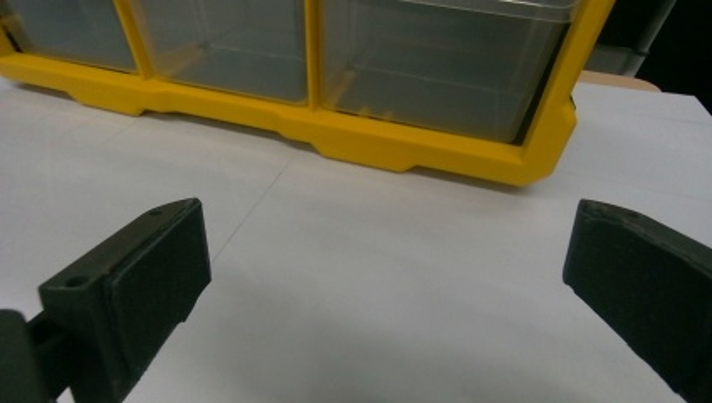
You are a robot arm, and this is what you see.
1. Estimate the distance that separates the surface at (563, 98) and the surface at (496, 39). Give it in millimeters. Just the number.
40
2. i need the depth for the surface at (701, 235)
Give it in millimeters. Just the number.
186
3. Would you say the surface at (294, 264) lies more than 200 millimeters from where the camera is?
No
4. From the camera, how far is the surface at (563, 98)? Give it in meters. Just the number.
0.162
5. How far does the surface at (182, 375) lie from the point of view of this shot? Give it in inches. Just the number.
5.1
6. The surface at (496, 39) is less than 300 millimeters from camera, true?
Yes
